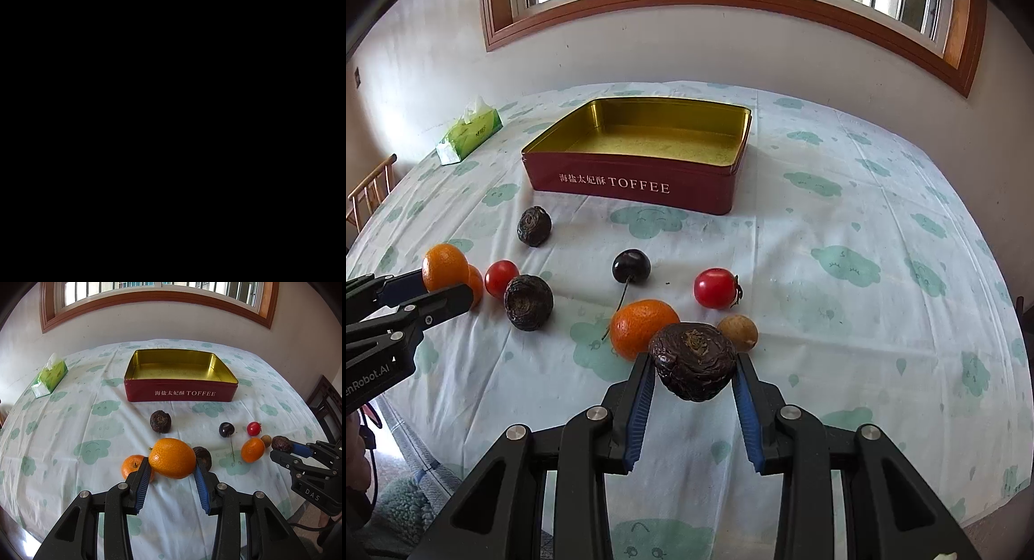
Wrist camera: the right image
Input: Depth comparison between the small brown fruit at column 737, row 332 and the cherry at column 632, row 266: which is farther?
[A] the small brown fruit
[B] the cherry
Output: B
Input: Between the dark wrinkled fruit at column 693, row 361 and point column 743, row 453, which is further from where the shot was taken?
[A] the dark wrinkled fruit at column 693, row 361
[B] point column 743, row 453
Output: B
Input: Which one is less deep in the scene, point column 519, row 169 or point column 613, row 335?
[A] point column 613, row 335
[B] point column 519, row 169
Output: A
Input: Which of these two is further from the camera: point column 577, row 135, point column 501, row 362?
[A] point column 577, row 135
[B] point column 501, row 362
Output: A
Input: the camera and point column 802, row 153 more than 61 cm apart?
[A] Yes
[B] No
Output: B
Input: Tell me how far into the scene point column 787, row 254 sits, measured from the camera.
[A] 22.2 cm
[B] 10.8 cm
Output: A
